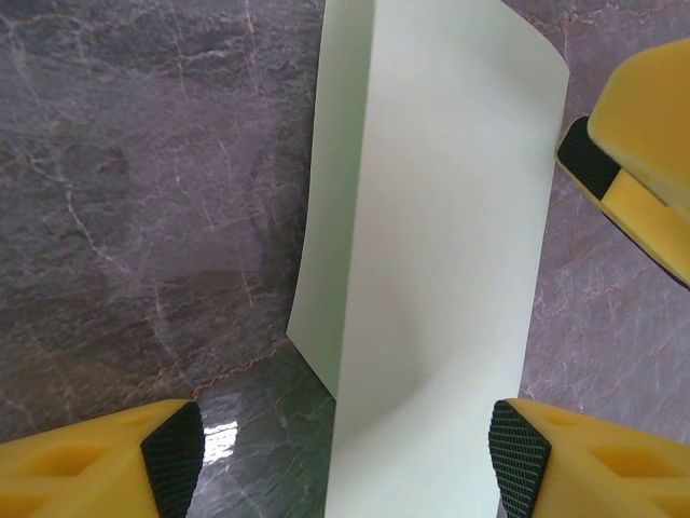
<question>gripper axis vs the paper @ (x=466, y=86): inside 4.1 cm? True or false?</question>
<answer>False.</answer>
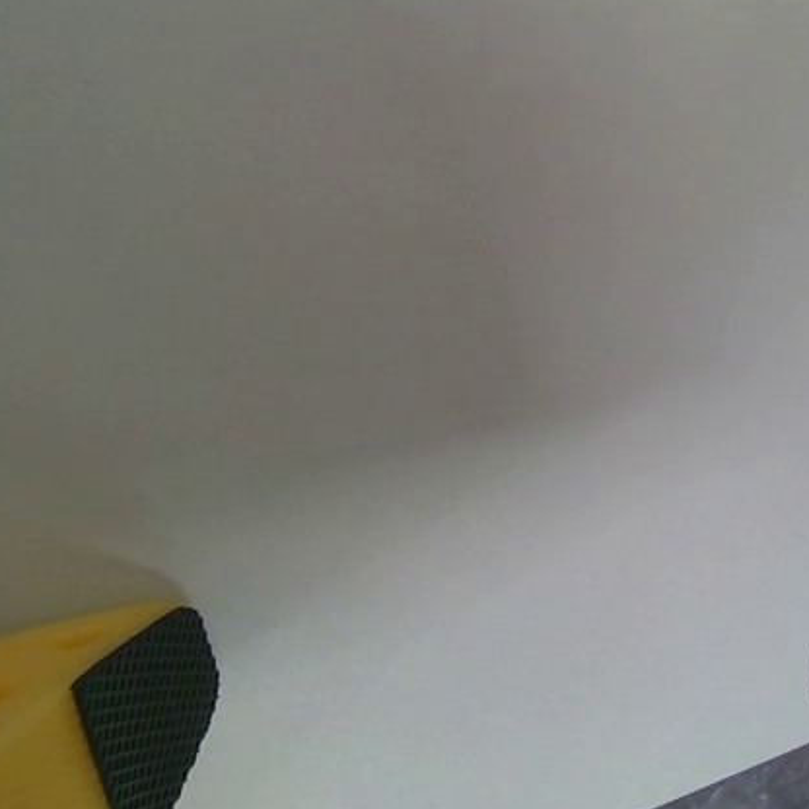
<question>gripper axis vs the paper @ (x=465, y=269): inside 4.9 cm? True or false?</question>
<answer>True.</answer>
